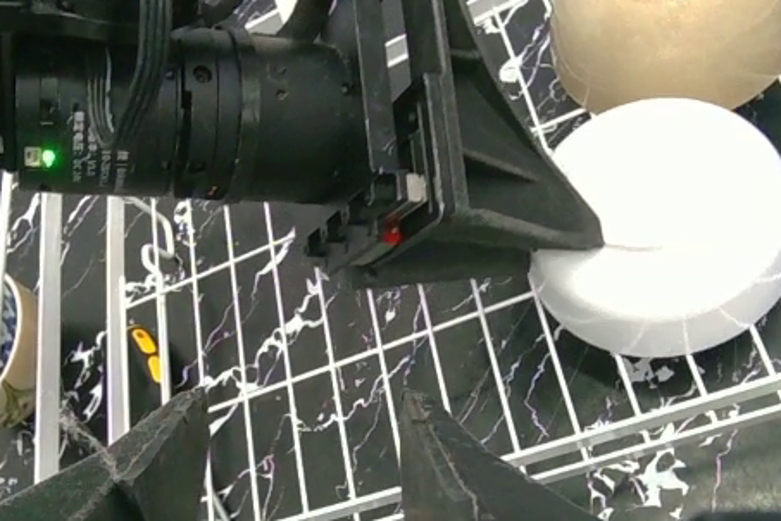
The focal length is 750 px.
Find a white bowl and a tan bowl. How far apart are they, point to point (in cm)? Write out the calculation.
White bowl: at (668, 163), depth ≈ 28.4 cm
Tan bowl: at (683, 4), depth ≈ 30.0 cm
Offset in the image plane ≈ 6.9 cm
Depth offset = 30.0 - 28.4 = 1.6 cm
Total distance = sqrt(offset in the image plane^2 + depth offset^2) = sqrt(6.9^2 + 1.6^2) = 7.1 cm
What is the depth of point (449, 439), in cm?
11.2
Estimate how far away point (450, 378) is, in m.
0.397
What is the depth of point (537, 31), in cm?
45.0
